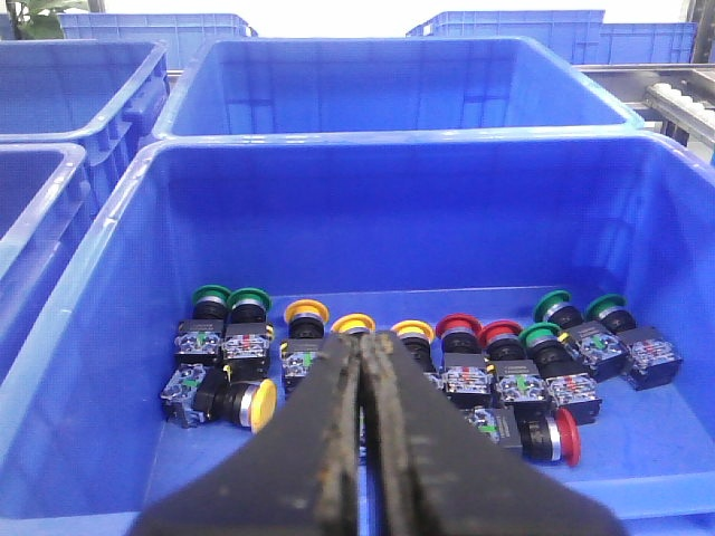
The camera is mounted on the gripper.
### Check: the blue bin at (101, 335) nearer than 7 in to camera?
No.

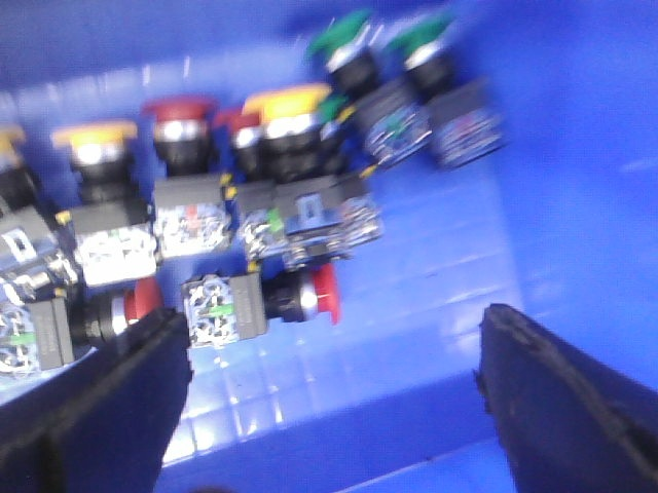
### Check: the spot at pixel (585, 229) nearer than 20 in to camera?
Yes.

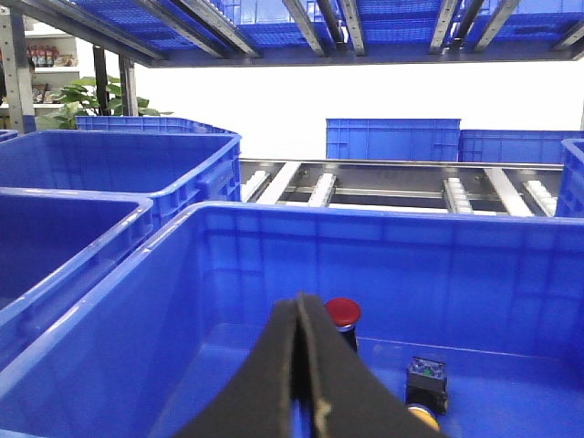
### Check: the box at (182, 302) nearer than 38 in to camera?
Yes.

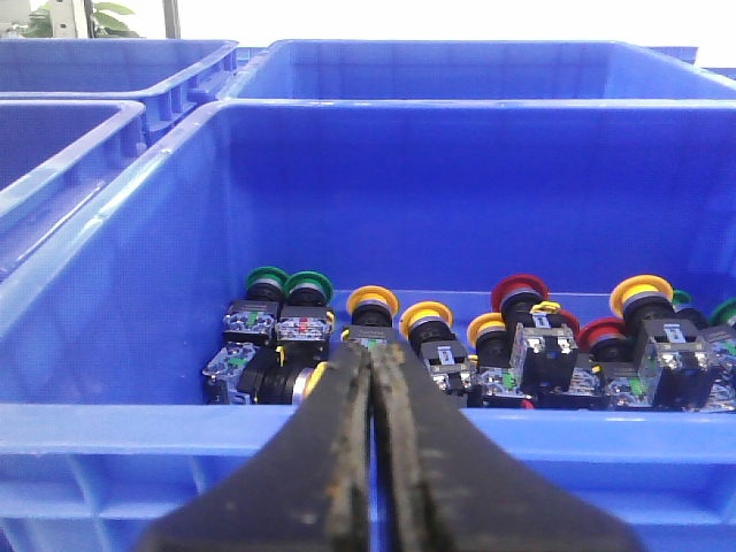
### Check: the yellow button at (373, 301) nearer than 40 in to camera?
Yes.

